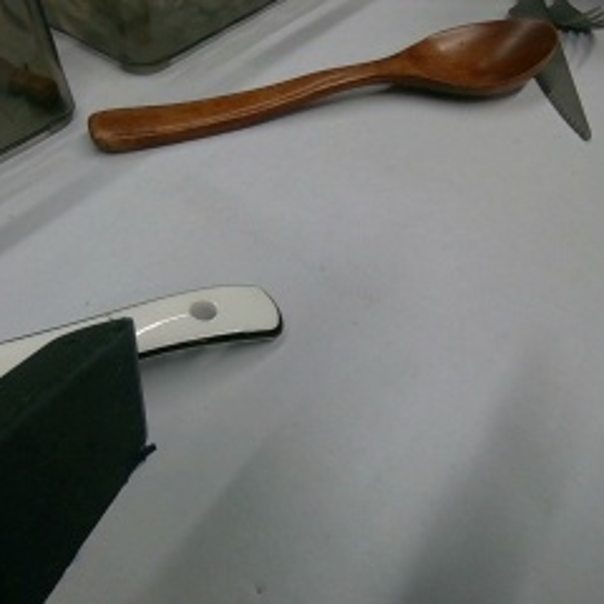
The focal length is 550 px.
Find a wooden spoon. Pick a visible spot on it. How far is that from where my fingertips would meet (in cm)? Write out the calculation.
Where the fingertips would meet: at (409, 333), depth ≈ 11.2 cm
Wooden spoon: at (476, 59), depth ≈ 21.0 cm
Forward = object depth - fingertip depth = 21.0 - 11.2 = 9.8 cm
Right of the fingertips ≈ 3.6 cm
Down from the fingertips ≈ -10.0 cm
Total distance = √(forward² + right² + down²) = √(9.8² + 3.6² + (-10.0)²) = 14.5 cm
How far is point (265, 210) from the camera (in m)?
0.17
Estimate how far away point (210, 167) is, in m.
0.18
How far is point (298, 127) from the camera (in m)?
0.20
